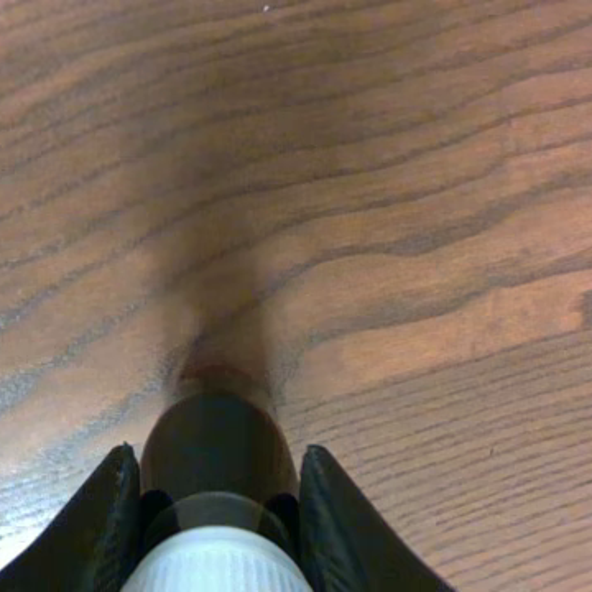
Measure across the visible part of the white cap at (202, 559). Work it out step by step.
Actual size ≈ 2.0 cm
Edge pixels: (143, 559), (291, 559)
Size in the image = 291 - 143 = 148 px
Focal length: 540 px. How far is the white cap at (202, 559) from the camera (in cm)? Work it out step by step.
Distance from the camera = focal length * actual size / size in the image = 540 * 2.0 / 148 = 7.3 cm
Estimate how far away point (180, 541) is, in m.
0.072
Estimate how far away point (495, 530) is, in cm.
17.5
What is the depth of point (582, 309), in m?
0.176
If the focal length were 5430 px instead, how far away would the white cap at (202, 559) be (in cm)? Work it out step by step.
Distance from the camera = focal length * actual size / size in the image = 5430 * 2.0 / 148 = 73.4 cm
